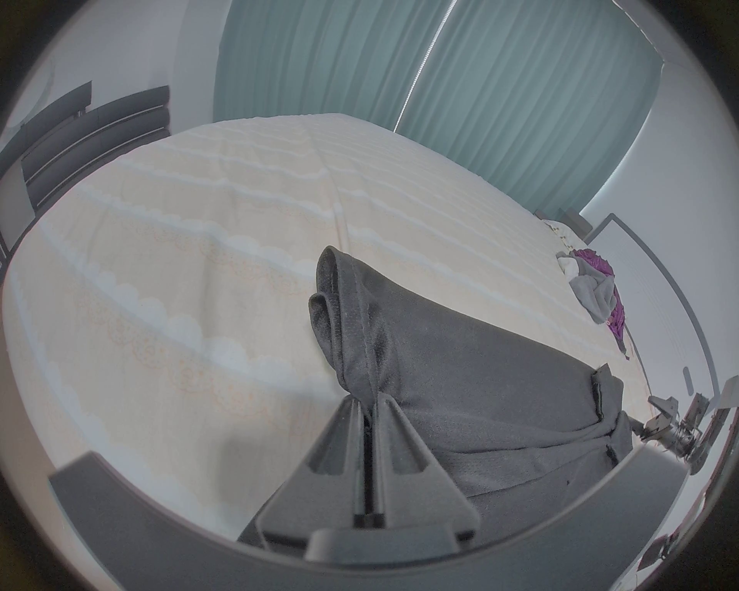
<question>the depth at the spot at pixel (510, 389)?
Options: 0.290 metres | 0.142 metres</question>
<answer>0.142 metres</answer>
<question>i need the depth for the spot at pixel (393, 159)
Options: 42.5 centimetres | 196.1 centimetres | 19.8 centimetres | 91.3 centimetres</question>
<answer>42.5 centimetres</answer>
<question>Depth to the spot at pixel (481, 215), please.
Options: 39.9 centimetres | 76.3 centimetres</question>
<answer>39.9 centimetres</answer>
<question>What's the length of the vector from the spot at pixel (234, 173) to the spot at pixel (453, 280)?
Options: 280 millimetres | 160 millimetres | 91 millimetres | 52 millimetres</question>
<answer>280 millimetres</answer>
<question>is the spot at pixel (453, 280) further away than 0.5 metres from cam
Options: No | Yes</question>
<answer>No</answer>
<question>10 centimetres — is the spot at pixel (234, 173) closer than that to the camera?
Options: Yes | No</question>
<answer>No</answer>
